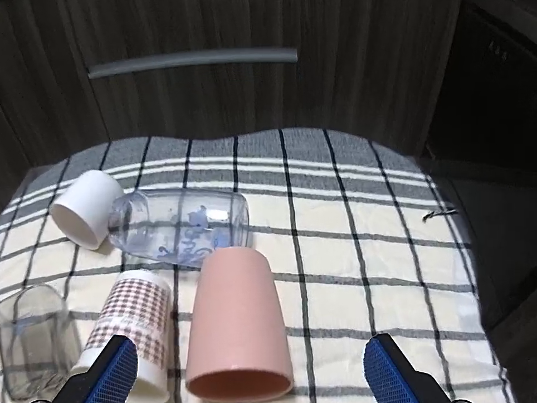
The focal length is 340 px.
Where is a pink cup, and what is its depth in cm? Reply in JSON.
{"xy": [239, 327], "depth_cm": 21.6}
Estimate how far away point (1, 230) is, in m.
0.371
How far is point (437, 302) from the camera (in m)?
0.287
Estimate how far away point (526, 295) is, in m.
0.482
